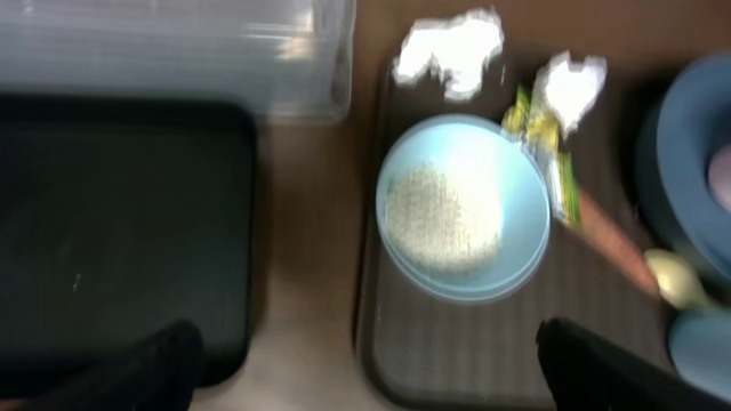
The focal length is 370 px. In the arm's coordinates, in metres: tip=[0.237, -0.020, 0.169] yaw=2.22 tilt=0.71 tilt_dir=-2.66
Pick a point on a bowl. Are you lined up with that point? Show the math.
Bowl: at (452, 140)
Spot straight below the gripper: (330, 311)
Gap right in the picture ≈ 0.082 m
Gap up in the picture ≈ 0.122 m
Picture right, in the arm's axes = (cos(yaw), sin(yaw)) = (cos(2.22), sin(2.22)) = (-0.605, 0.797)
Picture up, in the arm's axes = (-sin(yaw), cos(yaw)) = (-0.797, -0.605)
Move = gap right * picture right + gap up * picture up = 0.082 * (-0.605, 0.797) + 0.122 * (-0.797, -0.605) = (-0.147, -0.008) m
New position = tip + move = (0.237, -0.020) + (-0.147, -0.008) = (0.090, -0.028) m
Length of the move = sqrt((-0.147)^2 + (-0.008)^2) = 0.147 m
Lined up (within 0.02 m)? 0.147 >= 0.02, so no
